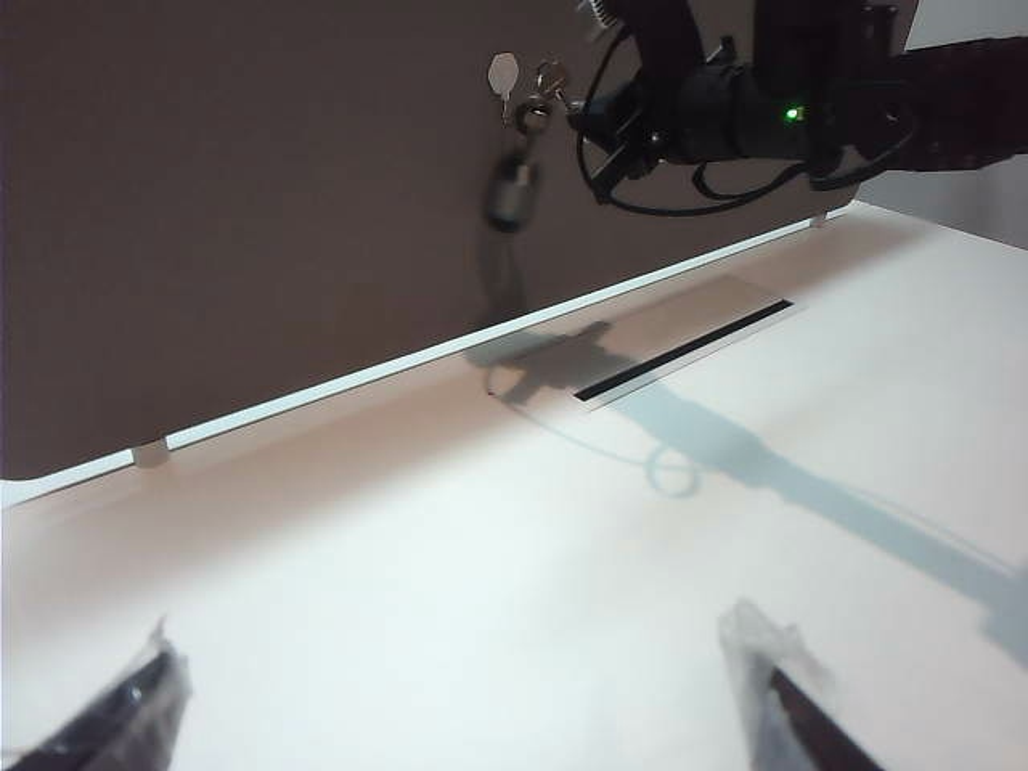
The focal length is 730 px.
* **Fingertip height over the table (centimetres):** 26
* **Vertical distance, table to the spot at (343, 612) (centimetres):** 0
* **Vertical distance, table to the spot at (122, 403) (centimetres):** 6
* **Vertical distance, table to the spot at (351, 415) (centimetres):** 0
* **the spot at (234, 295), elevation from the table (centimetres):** 12
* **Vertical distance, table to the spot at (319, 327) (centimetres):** 8
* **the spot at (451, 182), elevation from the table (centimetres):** 17
